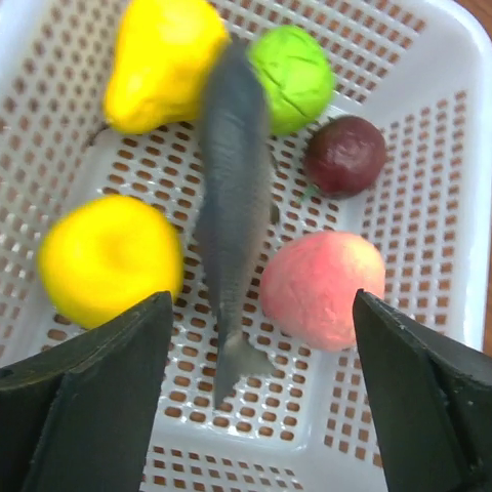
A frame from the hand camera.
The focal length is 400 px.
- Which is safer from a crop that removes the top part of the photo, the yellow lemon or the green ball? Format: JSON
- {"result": "the yellow lemon"}
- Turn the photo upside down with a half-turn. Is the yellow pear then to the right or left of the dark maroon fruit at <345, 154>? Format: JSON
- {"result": "right"}
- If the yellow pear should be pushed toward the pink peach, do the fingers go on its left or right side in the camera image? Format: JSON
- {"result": "left"}
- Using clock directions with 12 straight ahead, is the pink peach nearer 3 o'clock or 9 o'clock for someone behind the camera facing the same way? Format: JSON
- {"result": "3 o'clock"}
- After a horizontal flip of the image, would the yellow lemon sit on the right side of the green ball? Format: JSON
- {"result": "yes"}
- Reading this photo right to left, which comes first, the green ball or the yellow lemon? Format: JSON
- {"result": "the green ball"}
